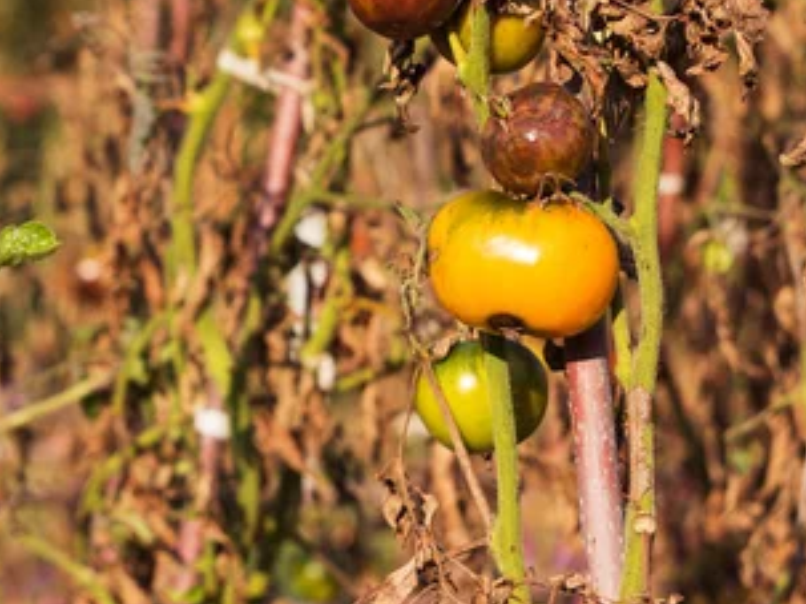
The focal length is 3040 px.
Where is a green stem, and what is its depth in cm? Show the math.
Location: (504, 469)
Edges: (496, 336), (520, 600)
Apparent span = √((520 − 496)² + (600 − 336)²) = 265 px
Actual span ≈ 10.3 cm
Distance = focal length × actual span / apparent span = 3040 × 10.3 / 265 = 118.2 cm
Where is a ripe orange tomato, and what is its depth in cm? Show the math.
Location: (522, 264)
Edges: (429, 246), (615, 283)
Apparent span = √((615 − 429)² + (283 − 246)²) = 190 px
Actual span ≈ 7.2 cm
Distance = focal length × actual span / apparent span = 3040 × 7.2 / 190 = 115.2 cm
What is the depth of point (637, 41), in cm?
117.3
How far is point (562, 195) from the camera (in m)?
1.176
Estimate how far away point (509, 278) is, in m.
1.156
